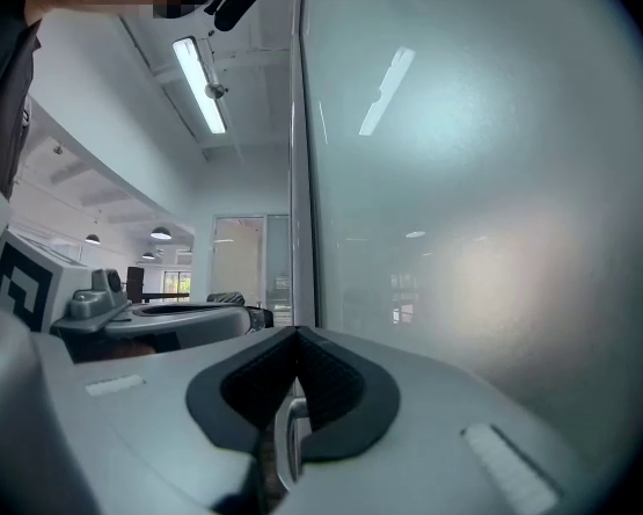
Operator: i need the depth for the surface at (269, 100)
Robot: roughly 6.5 feet
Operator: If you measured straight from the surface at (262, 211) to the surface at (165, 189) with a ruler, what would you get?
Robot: roughly 5.7 feet
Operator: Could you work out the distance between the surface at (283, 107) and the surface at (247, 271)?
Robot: roughly 9.4 feet
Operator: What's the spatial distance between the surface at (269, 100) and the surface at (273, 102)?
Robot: roughly 0.3 feet
